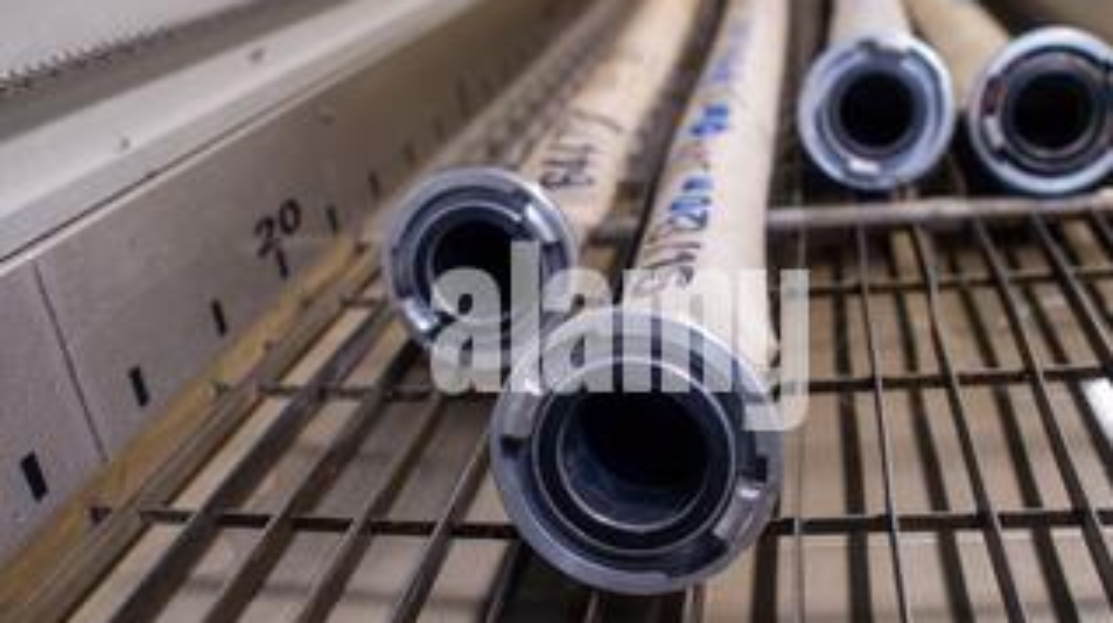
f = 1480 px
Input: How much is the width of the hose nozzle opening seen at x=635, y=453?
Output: 98 mm.
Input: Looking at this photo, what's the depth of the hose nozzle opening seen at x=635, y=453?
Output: 530 mm.
